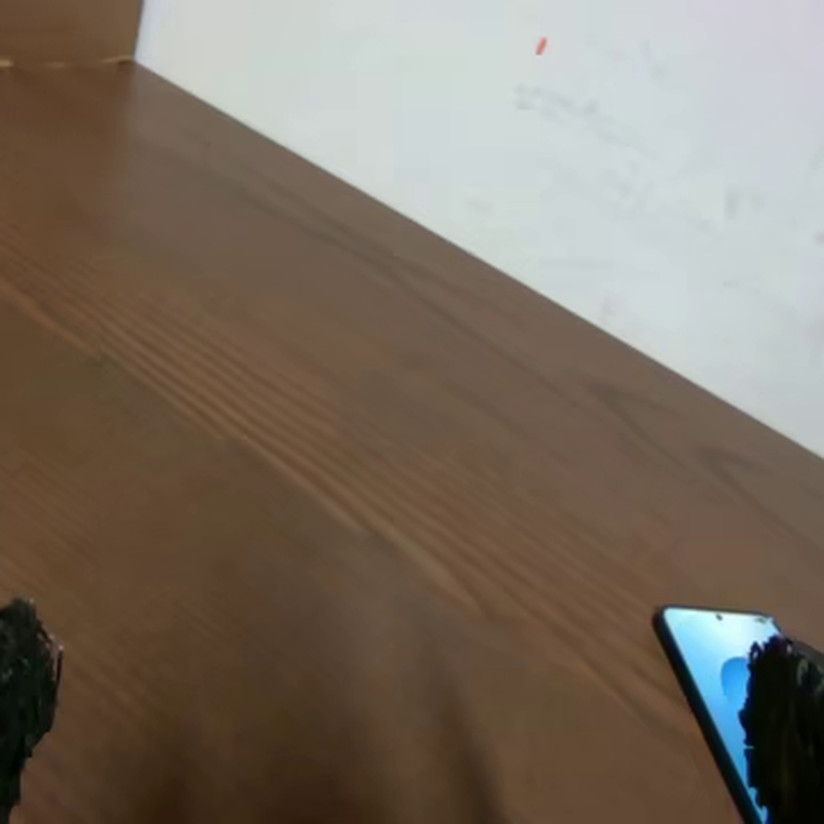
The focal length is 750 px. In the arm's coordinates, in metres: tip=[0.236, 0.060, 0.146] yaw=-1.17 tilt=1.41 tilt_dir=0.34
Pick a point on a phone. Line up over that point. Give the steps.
Phone: pixel (706, 637)
Where the gripper would land: below the picture
Offset right in the picture ≈ 0.212 m
Offset up in the picture ≈ 0.164 m
Picture right, in the arm's axes = (cos(yaw), sin(yaw)) = (cos(-1.17), sin(-1.17)) = (0.390, -0.921)
Picture up, in the arm's axes = (-sin(yaw), cos(yaw)) = (0.921, 0.390)
Move = offset right × picture right + offset up × picture up = 0.212 × (0.390, -0.921) + 0.164 × (0.921, 0.390) = (0.234, -0.131) m
New position = tip + move = (0.236, 0.060) + (0.234, -0.131) = (0.470, -0.071) m
Length of the move = √(0.234² + (-0.131)²) = 0.268 m
Lined up already (within 0.02 m)? 0.268 ≥ 0.02, so no
